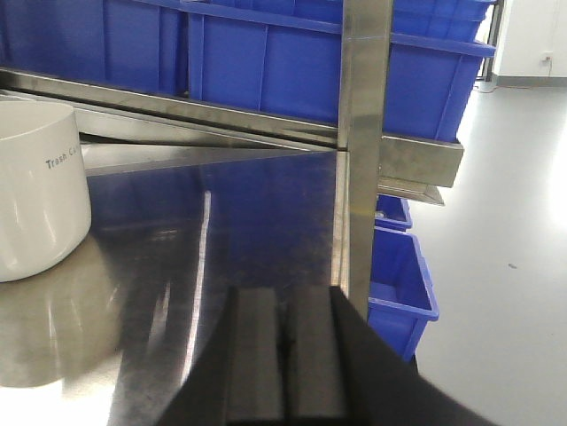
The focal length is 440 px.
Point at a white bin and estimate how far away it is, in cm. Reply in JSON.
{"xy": [40, 190], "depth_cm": 31.8}
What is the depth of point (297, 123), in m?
0.655
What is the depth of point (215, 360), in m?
0.084
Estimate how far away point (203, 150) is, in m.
0.630
